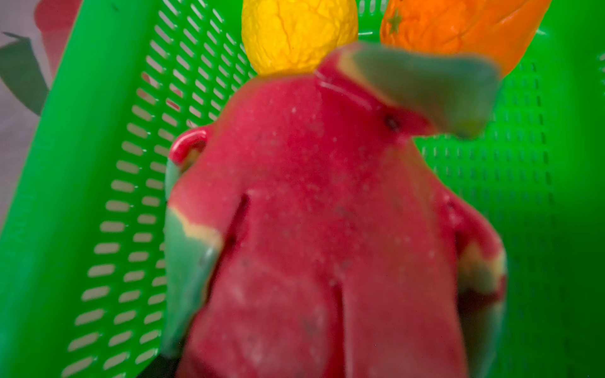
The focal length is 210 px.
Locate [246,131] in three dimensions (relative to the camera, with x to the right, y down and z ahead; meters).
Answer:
(-0.015, -0.014, 0.059)

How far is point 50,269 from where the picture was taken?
2.59 inches

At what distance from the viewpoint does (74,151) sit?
0.071 metres

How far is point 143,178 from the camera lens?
0.292 feet

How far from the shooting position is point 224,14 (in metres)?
0.126

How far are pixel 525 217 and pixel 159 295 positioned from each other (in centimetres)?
19.8

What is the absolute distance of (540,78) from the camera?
5.32 inches

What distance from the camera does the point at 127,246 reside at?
84 millimetres

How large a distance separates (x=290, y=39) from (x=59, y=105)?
0.291 ft

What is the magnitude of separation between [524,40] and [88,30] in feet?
0.588

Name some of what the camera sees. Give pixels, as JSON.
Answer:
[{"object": "yellow ball", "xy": [295, 32]}]

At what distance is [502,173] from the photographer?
5.06 inches

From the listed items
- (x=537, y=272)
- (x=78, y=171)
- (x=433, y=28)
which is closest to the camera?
(x=78, y=171)

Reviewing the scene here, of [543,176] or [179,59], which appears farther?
[543,176]

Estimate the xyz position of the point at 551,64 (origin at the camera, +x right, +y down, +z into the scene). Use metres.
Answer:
(0.160, -0.073, 0.135)

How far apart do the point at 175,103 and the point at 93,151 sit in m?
0.039

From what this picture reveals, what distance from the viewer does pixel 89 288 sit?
2.90 inches
